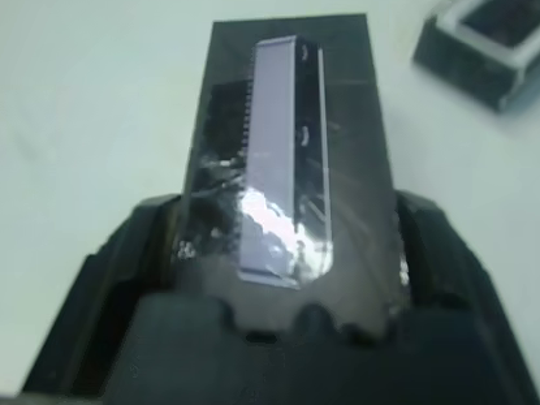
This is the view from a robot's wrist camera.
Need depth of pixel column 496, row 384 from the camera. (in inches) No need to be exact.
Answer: 2
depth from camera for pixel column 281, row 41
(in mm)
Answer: 126
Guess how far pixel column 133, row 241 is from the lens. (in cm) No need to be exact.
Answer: 9
